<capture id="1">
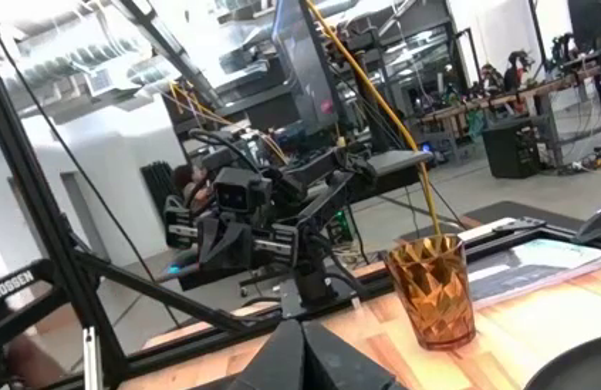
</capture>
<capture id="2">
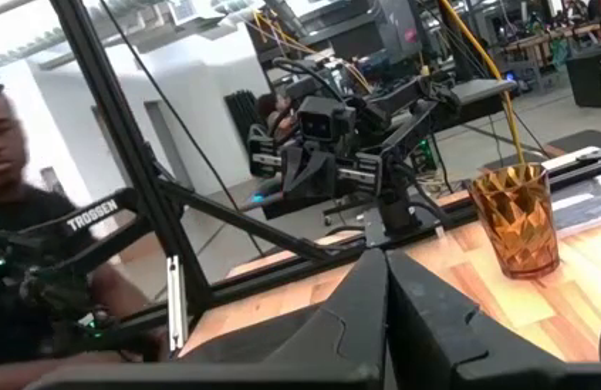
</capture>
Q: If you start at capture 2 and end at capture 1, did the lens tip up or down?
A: up
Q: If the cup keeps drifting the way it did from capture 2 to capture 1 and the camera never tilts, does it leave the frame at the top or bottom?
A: bottom
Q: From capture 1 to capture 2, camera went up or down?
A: down
